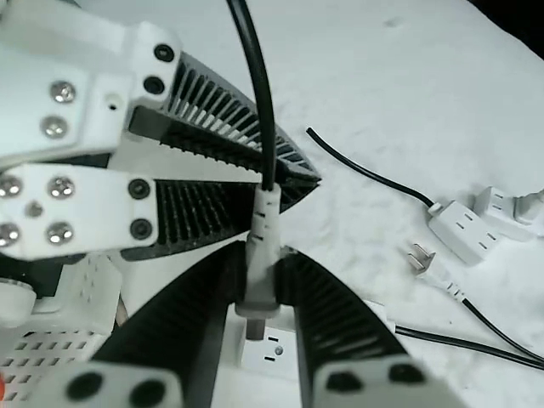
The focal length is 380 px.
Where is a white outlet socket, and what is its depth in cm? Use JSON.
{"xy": [273, 357], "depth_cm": 24.0}
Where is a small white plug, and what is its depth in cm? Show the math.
Pixel: (429, 268)
Opposite edges: (425, 282), (444, 267)
Span in the image = √((444 − 425)² + (282 − 267)²) = 24 px
Real span ≈ 1.9 cm
Distance = focal length × real span ÷ span in the image = 380 × 1.9 ÷ 24 = 30.1 cm
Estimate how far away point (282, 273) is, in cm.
12.4
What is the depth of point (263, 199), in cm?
11.9
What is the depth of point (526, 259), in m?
0.308
